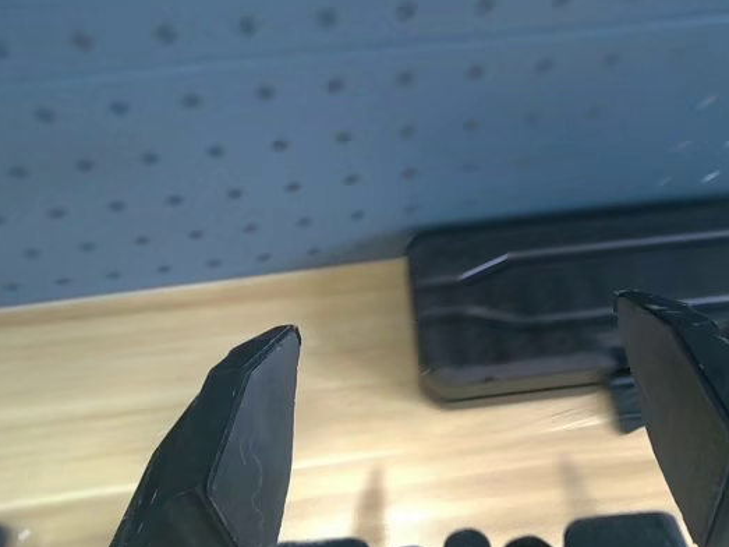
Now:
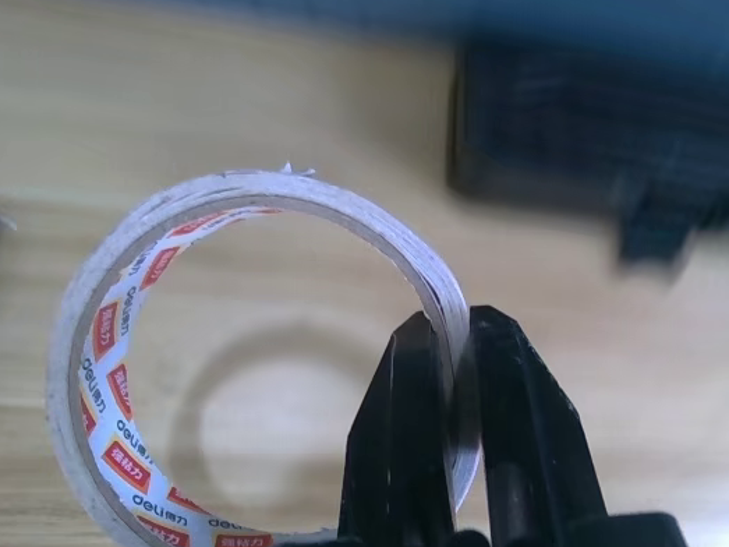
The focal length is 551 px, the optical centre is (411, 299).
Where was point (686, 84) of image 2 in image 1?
[626, 243]
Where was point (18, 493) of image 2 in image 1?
out of view
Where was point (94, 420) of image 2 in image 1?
out of view
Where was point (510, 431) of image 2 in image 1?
on the gripper
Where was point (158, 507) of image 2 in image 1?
out of view
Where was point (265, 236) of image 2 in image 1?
hidden
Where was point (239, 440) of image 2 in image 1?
out of view
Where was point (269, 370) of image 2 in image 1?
out of view
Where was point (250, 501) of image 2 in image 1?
out of view
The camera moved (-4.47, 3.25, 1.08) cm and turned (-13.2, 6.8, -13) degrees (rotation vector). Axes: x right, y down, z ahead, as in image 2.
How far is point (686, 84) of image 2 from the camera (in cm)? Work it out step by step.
Same point in image 1: (626, 243)
Lens distortion: small
Without the rotation = (626, 243) rotated by (13.2, -6.8, 13) degrees = (582, 159)
Disparity in x = 582 − 686 = -104 px
Pixels from centre = 582 − 411 = 171 px
Depth = (focal length × move right − pixels from centre × move ahead) / disparity = (551 × (-4.47) − 171 × 1.08) / (-104) = (-2462.97 − 184.68) / (-104) = -2647.65 / (-104) = 25.5 cm
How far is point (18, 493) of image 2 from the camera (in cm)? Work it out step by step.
Same point in image 1: out of view, so can't triangulate
Estimated depth ≈ 17.1 cm
